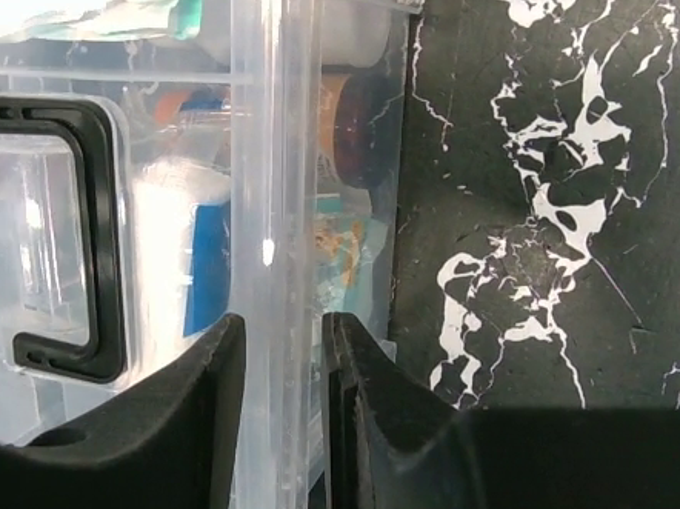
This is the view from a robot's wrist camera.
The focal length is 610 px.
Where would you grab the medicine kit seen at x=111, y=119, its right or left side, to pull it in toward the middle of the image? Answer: Right
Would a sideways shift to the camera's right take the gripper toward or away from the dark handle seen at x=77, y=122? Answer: Away from
